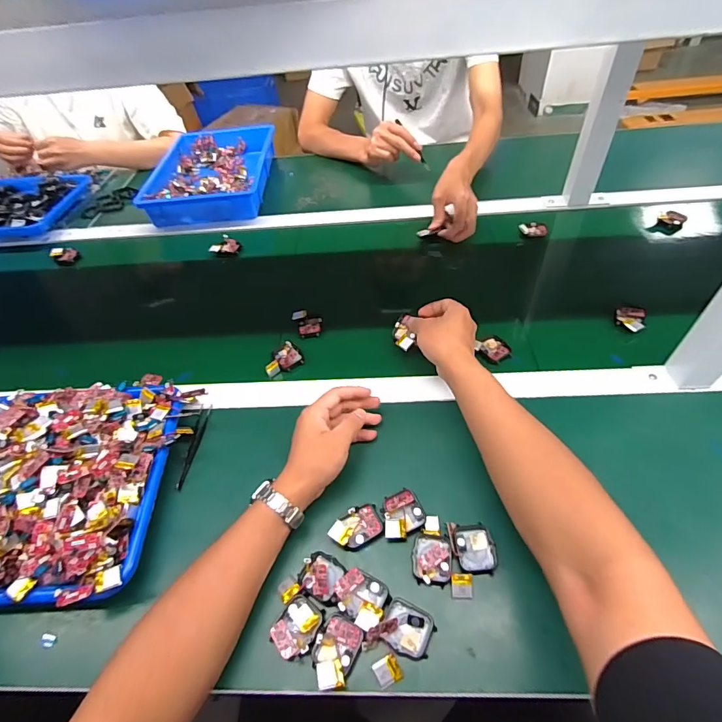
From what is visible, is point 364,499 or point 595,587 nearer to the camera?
point 595,587

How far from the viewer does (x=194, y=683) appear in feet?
1.098

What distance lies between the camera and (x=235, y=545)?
386mm

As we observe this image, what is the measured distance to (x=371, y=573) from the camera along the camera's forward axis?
0.413 meters

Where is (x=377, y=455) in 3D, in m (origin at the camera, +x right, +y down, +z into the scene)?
(0.020, 0.113, 0.499)

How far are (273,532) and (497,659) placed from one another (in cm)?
22.7

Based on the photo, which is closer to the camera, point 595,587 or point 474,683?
point 595,587

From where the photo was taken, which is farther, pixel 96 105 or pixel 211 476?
pixel 96 105

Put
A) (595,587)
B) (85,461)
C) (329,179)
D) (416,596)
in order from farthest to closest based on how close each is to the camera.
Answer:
(329,179) → (85,461) → (416,596) → (595,587)

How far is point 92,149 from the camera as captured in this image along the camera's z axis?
3.203 ft

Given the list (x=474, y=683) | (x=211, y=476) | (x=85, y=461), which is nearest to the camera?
(x=474, y=683)

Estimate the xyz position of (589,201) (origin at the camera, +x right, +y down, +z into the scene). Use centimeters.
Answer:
(42.3, -29.6, 77.4)

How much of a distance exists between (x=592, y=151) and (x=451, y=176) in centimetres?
23.7

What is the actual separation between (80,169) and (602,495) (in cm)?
122.9

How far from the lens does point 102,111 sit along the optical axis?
3.338 ft

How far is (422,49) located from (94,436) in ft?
1.639

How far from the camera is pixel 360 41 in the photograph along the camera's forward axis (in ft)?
0.960

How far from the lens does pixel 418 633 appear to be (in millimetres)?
377

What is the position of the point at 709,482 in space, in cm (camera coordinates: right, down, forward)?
(37.0, 12.9, 44.4)

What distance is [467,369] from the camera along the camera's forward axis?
1.499 ft

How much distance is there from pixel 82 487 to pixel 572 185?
871mm

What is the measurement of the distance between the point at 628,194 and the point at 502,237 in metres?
0.232

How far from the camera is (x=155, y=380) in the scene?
548mm
